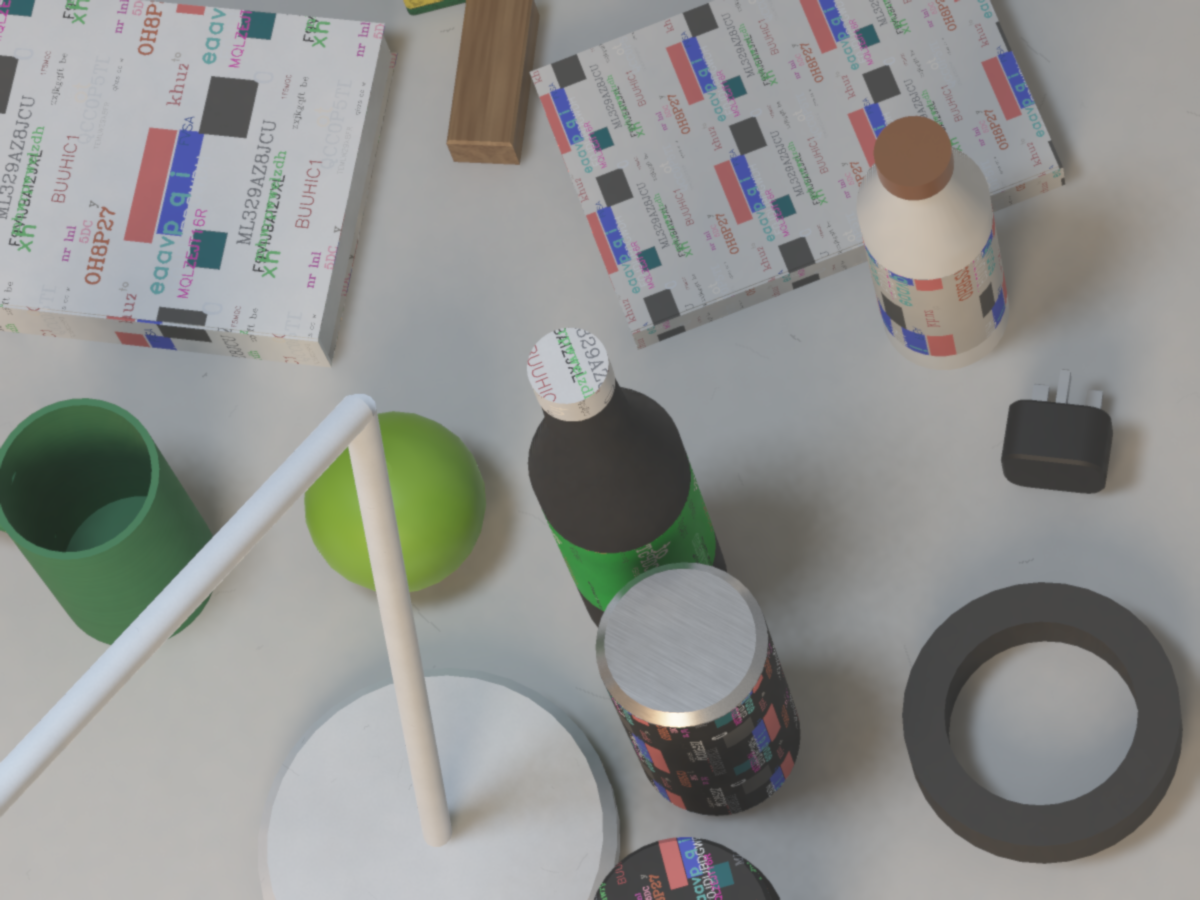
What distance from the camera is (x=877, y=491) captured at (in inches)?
76.62

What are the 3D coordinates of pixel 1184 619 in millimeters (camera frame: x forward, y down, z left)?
(1906, 68, -234)

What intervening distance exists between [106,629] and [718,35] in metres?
0.360

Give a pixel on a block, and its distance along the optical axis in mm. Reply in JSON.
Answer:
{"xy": [493, 81], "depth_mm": 2018}

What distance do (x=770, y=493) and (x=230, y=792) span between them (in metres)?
0.252

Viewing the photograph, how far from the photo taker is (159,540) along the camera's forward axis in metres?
1.898

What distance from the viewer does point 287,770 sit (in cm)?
192.0

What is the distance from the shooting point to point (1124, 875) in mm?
1871

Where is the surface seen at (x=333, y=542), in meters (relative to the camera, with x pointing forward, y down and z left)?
(1.916, 0.037, 0.107)

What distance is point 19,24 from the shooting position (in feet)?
6.735

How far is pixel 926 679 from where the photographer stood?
1.888m

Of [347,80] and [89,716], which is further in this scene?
[347,80]

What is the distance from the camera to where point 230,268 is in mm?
1995

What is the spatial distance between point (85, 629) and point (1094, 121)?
470 mm

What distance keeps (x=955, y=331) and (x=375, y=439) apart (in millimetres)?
376

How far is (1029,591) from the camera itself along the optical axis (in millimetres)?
1895

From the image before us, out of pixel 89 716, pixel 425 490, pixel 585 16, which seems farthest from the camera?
pixel 585 16

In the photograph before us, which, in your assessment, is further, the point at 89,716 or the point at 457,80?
the point at 457,80
